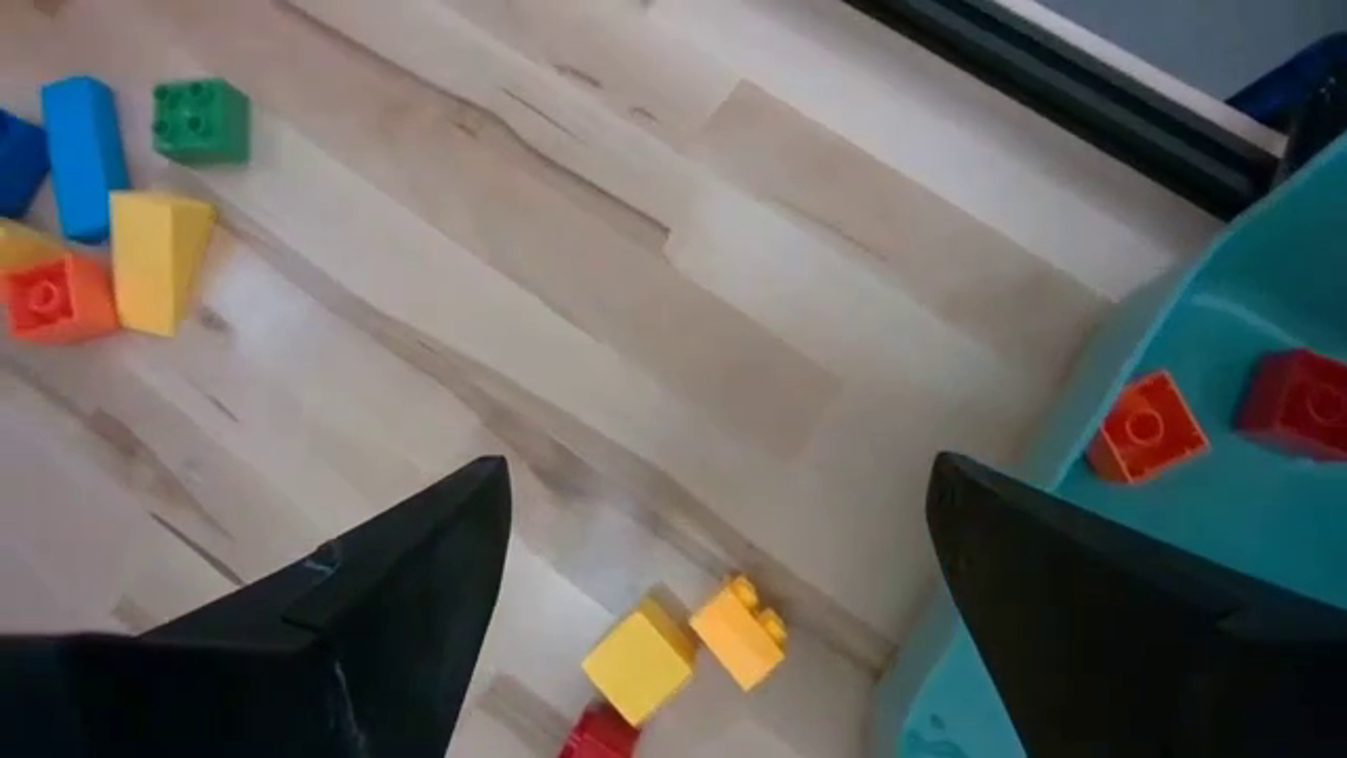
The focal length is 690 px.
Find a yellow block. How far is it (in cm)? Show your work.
Location: (161, 222)
Opposite edges: (139, 328), (165, 194)
Span in the image = sqrt((165 - 139)**2 + (328 - 194)**2) = 136 px
Physical span ~ 6.2 cm
Distance from the camera = focal length * physical span / span in the image = 690 * 6.2 / 136 = 31.5 cm
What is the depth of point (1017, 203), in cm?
28.3
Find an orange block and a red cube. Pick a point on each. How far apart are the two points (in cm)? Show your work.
Orange block: at (64, 312), depth ~ 29.5 cm
Red cube: at (1293, 411), depth ~ 24.5 cm
Gap across the image ~ 49.1 cm
Depth gap = 29.5 - 24.5 = 5.0 cm
Distance = sqrt(gap across the image**2 + depth gap**2) = sqrt(49.1**2 + 5.0**2) = 49.4 cm
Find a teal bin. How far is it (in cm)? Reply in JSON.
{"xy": [1247, 504], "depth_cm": 25.8}
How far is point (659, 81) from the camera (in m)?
0.304
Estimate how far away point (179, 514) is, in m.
0.300
